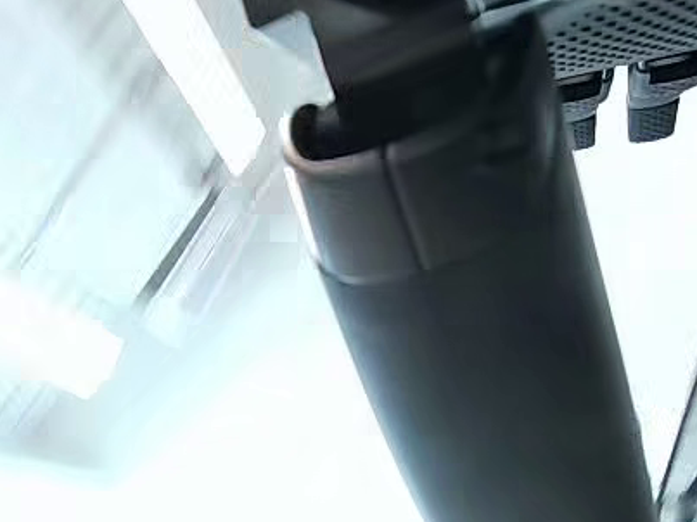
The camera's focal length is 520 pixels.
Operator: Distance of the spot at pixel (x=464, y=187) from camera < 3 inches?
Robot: yes
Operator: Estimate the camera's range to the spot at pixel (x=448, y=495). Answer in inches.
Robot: 2.9
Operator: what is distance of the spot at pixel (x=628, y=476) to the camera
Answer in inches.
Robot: 2.8
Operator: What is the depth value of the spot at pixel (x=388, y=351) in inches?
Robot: 2.6
